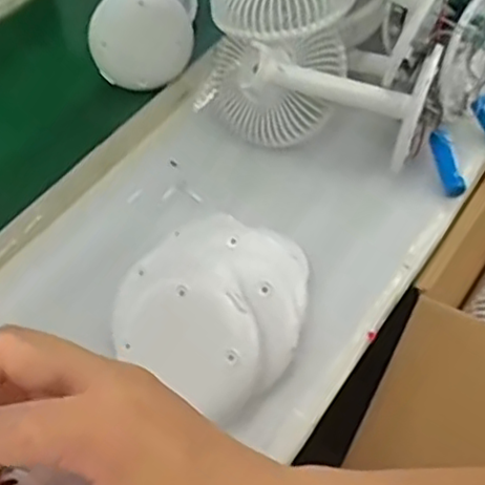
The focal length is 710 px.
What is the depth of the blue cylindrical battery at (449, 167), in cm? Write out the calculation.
Edges: (435, 129), (458, 197)
True span ≈ 6.4 cm
Span in the image = √((458 - 435)² + (197 - 129)²) = 72 px
Depth = focal length · true span / span in the image = 710 · 6.4 / 72 = 63.1 cm
